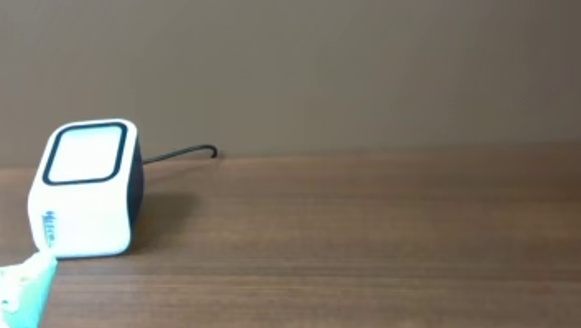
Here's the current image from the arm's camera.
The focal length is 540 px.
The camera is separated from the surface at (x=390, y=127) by 62.0 cm.
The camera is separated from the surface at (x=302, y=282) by 41.2 cm.
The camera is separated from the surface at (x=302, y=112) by 61.4 cm.
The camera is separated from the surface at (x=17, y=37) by 58.2 cm.
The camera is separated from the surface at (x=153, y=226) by 50.0 cm.
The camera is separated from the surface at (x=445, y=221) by 48.2 cm.
